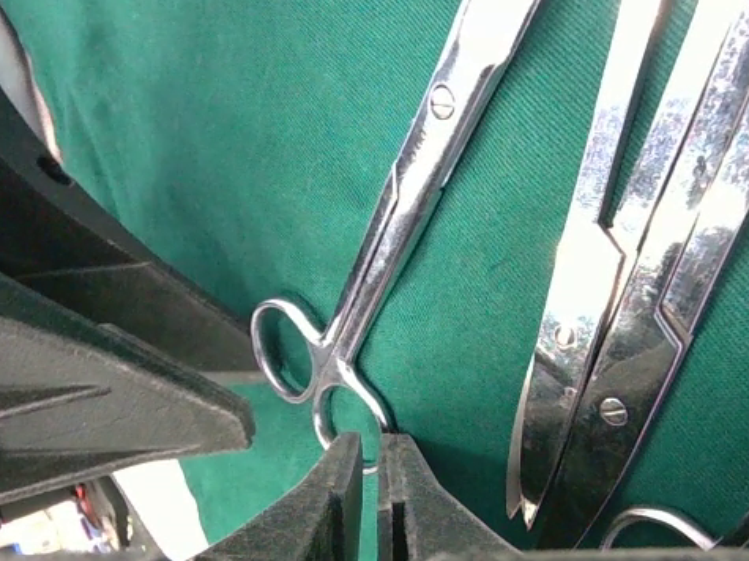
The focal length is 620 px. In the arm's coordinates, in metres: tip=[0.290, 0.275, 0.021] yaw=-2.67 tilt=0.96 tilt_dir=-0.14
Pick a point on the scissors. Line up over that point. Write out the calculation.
Scissors: at (494, 14)
Where the gripper would land: (389, 437)
Error right in the picture ≈ 0.030 m
Error up in the picture ≈ 0.088 m
Picture right, in the arm's axes = (cos(yaw), sin(yaw)) = (cos(-2.67), sin(-2.67)) = (-0.891, -0.454)
Picture up, in the arm's axes = (-sin(yaw), cos(yaw)) = (0.454, -0.891)
Move = error right × picture right + error up × picture up = 0.030 × (-0.891, -0.454) + 0.088 × (0.454, -0.891) = (0.013, -0.092) m
Goal = tip + move = (0.290, 0.275) + (0.013, -0.092) = (0.303, 0.183) m
Distance to move = √(0.013² + (-0.092)²) = 0.093 m
Lined up before the move (within 0.02 m)? 0.093 ≥ 0.02, so no
